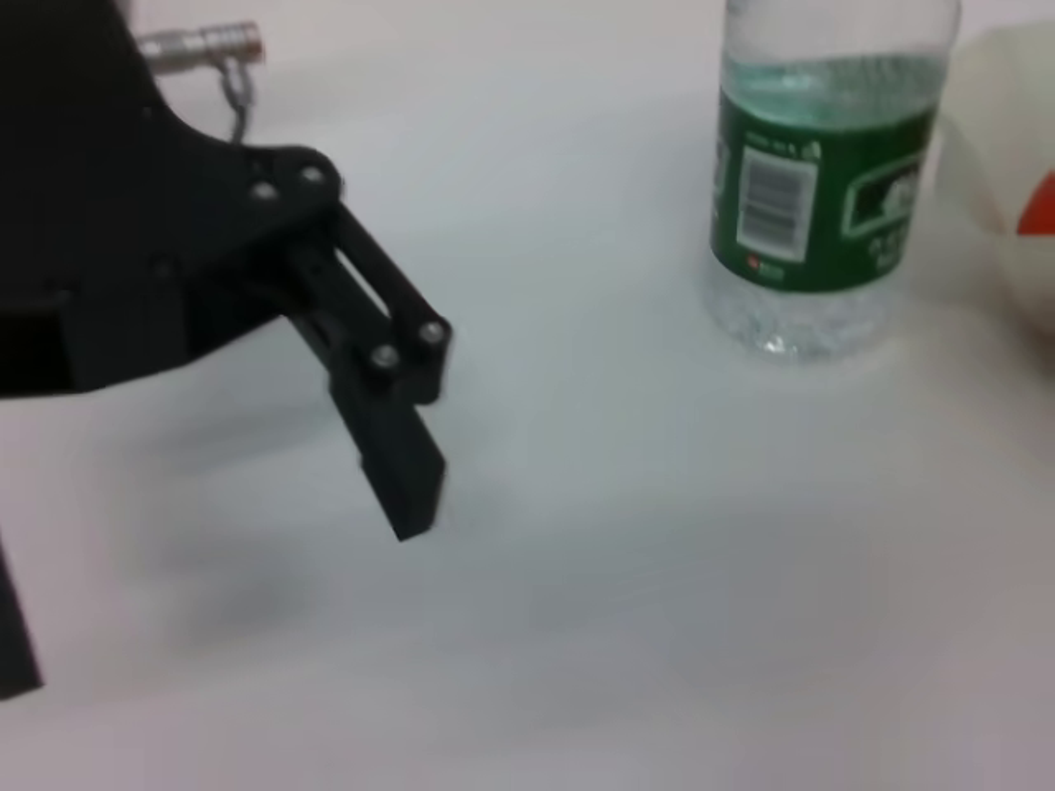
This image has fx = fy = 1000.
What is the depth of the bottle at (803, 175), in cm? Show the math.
True size ≈ 5.6 cm
Edge pixels: (715, 169), (918, 184)
Size in pixels = √((918 - 715)² + (184 - 169)²) = 204 px
Distance from the camera = focal length × true size / size in pixels = 1000 × 5.6 / 204 = 27.5 cm
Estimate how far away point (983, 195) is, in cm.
29.8
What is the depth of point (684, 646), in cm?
24.2
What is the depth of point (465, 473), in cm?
28.9
